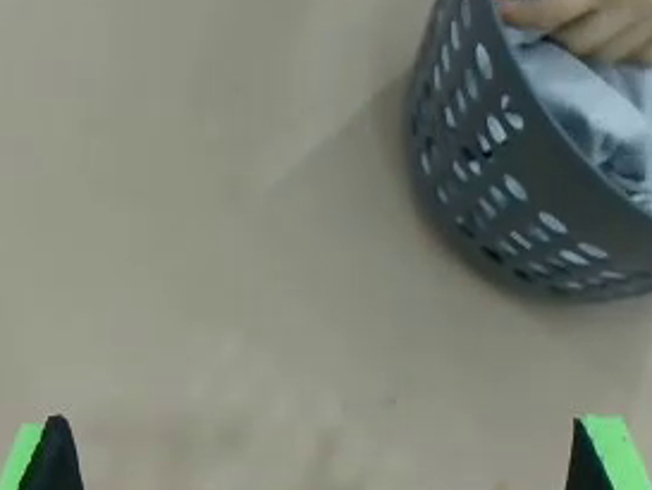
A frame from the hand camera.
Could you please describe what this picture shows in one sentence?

A dark grey basket with oval holes, holding light bluish-grey fabric, stands on a plain beige surface with part of a hand at its top, while green-and-black gripper tips show at the bottom corners.

How far is the dark perforated basket at (x=495, y=163) from me, looking through this camera, in centimeters? Round it.

36 cm

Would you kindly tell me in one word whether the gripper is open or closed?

Open

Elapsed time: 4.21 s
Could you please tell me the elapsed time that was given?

4.21 s

I need to know which of the point at (x=397, y=288) and the point at (x=569, y=41) is farther from the camera.

the point at (x=397, y=288)

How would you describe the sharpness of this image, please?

Somewhat blurry and soft

Camera-to-point at (x=230, y=130) range, in centimeters? Round it.

48 cm

